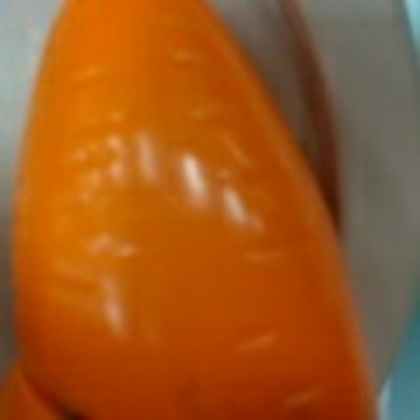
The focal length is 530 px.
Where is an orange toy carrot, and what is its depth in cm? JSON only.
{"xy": [176, 257], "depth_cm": 4.1}
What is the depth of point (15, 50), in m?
0.07
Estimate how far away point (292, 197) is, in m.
0.05
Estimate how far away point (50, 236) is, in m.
0.04
